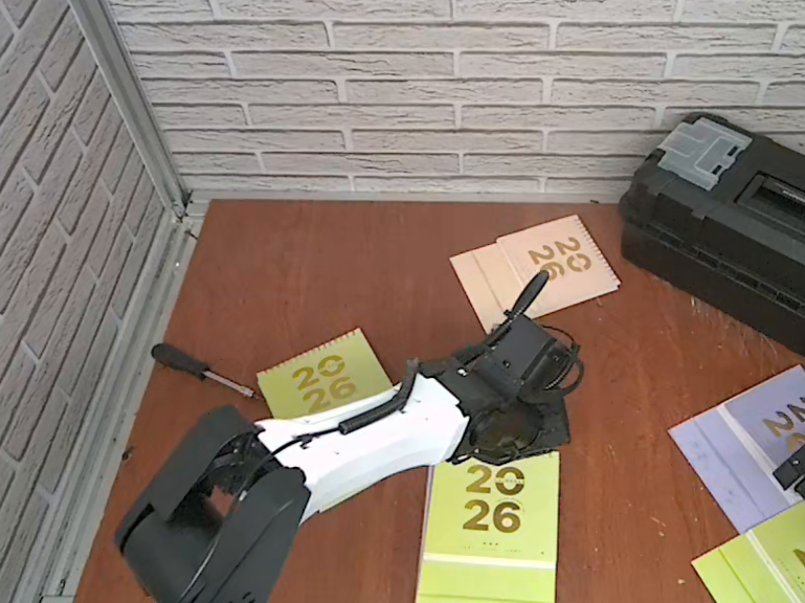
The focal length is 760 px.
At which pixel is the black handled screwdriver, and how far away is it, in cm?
(171, 354), 102.4 cm
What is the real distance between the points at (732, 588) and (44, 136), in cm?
96.6
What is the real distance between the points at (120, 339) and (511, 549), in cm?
66.0
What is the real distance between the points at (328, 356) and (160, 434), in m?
0.228
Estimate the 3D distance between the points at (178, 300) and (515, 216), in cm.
52.5
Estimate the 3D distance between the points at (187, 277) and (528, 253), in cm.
50.9
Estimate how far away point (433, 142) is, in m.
1.196
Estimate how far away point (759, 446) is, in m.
0.950
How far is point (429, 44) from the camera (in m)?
1.064
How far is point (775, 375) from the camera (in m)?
1.018
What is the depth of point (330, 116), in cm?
115.6
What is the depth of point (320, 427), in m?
0.533
